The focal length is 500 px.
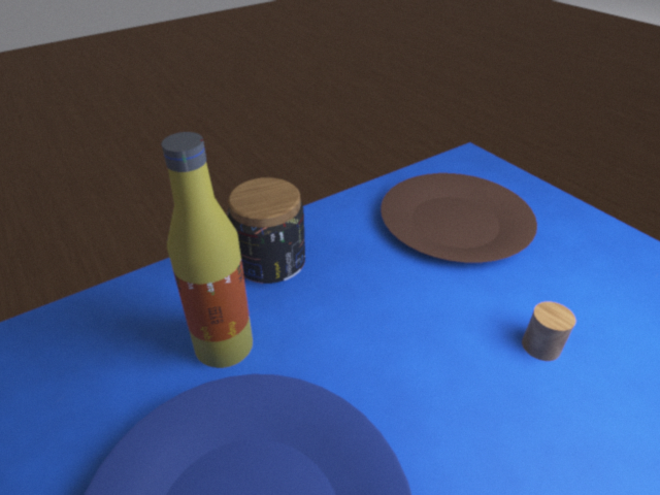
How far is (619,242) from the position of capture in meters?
0.637

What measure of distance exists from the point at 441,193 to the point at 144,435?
0.493 m

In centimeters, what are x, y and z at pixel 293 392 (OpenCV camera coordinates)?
(-3.3, 12.9, 44.1)

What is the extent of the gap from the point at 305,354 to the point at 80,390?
21.8 cm

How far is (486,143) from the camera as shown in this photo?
268.6 centimetres

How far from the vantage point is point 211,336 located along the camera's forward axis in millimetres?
453

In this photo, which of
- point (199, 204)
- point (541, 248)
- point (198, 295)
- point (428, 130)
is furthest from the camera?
point (428, 130)

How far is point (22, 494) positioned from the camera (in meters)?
0.387

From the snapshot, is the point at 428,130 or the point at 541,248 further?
the point at 428,130

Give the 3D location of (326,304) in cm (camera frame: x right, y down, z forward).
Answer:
(-0.4, 6.3, 55.1)

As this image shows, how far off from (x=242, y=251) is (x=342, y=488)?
26.4 centimetres

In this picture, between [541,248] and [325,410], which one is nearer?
[325,410]

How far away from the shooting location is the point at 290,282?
57.8 cm

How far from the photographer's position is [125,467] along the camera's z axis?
1.270 ft

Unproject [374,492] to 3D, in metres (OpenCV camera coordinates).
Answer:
(0.034, 0.187, 0.381)

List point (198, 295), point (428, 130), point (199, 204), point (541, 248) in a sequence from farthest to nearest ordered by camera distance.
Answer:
point (428, 130)
point (541, 248)
point (198, 295)
point (199, 204)

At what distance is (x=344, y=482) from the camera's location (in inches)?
15.49

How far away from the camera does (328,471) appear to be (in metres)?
0.402

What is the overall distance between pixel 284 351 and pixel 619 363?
1.067 feet

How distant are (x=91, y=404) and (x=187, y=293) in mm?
148

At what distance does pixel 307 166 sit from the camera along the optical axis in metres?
2.509

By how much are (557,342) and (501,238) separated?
18.2cm
